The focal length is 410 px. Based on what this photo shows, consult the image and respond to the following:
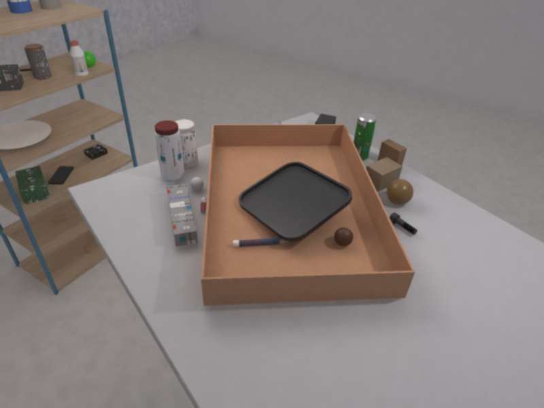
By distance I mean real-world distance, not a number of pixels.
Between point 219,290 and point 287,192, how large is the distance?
0.349 metres

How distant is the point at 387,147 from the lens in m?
1.159

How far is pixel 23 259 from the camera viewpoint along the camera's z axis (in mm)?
2098

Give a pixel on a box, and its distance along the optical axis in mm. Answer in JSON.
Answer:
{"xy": [181, 215], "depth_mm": 926}

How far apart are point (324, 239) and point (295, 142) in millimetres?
425

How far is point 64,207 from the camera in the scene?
2059 millimetres

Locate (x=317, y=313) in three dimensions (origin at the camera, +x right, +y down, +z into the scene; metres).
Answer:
(0.086, 0.208, 0.775)

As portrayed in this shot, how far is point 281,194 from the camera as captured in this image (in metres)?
1.010

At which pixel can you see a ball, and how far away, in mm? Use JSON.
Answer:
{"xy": [343, 236], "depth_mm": 891}

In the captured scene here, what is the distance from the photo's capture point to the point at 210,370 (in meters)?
0.674

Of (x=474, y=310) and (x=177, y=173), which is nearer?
(x=474, y=310)

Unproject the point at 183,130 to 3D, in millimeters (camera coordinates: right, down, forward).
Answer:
(-234, -193, 1069)

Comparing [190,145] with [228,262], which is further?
[190,145]

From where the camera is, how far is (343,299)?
80.1 cm

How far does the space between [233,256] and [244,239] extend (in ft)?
0.191

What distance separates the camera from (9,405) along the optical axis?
59.87 inches

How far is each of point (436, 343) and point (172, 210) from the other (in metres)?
0.615

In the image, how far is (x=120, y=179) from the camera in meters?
1.089

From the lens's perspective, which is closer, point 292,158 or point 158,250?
point 158,250
